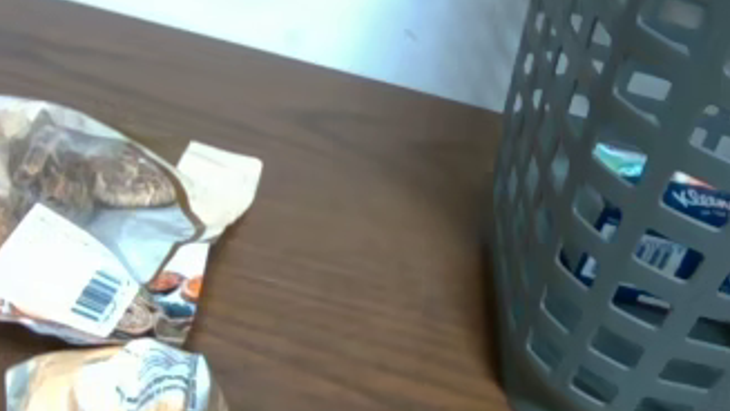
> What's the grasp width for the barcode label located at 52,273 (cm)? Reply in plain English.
Approximately 5 cm.
